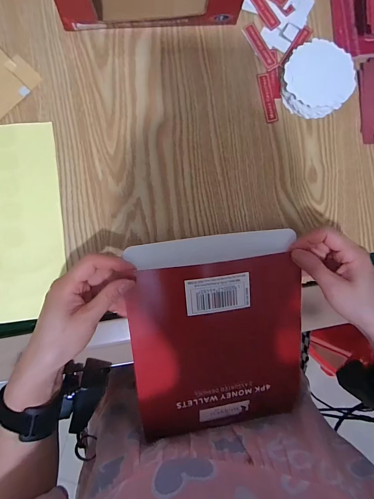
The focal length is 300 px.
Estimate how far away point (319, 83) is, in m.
0.333
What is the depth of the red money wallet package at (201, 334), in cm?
32.6
